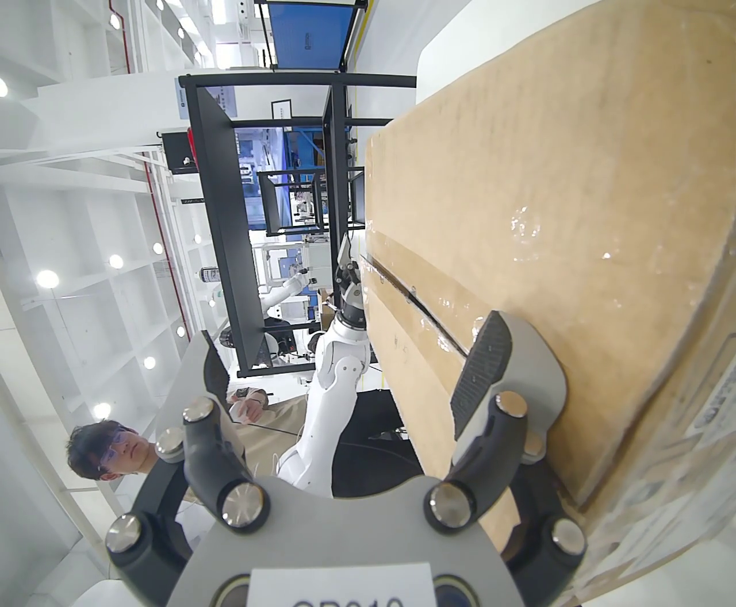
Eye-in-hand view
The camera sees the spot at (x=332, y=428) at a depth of 54.4 cm.
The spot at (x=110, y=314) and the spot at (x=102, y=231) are 119.2 cm apart.
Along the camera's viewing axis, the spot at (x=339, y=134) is 65.4 cm out.
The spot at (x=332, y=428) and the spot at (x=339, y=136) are 64.8 cm apart.
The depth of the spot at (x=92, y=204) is 369.1 cm.
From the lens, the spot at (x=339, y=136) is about 65.6 cm away.
